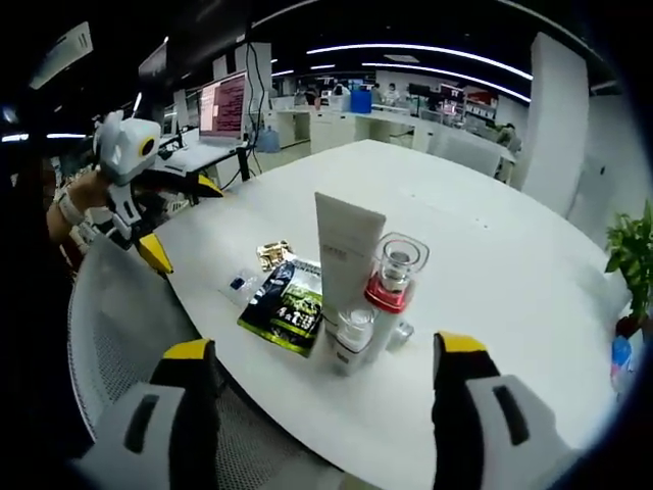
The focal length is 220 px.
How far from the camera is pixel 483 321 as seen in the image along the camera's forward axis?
0.843ft

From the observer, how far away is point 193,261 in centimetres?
37.4

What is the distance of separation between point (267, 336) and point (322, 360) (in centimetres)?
8.0

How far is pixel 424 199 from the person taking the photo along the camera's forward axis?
21.87 inches

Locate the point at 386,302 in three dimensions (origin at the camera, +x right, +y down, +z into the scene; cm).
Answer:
(4.8, 4.5, 15.9)

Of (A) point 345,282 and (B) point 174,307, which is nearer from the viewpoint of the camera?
(A) point 345,282

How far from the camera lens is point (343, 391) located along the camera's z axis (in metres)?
0.205

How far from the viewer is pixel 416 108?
13.653 feet

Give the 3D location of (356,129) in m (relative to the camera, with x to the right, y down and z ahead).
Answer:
(0.412, -1.494, 2.477)

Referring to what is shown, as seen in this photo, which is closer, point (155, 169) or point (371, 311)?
point (371, 311)

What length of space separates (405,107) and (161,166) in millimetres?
5848

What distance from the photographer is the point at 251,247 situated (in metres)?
0.405

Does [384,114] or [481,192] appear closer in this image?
[481,192]

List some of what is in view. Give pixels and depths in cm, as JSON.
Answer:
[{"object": "small jar", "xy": [352, 335], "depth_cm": 16.5}, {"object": "tall white tube", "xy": [345, 255], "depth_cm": 17.5}, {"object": "white bench", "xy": [490, 255], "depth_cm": 37.1}, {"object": "red-collared bottle", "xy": [389, 285], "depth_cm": 15.8}]

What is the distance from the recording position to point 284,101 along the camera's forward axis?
124.89 inches

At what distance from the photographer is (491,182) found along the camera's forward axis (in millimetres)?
728

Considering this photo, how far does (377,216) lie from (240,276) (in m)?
0.282

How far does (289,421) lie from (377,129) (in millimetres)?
3383
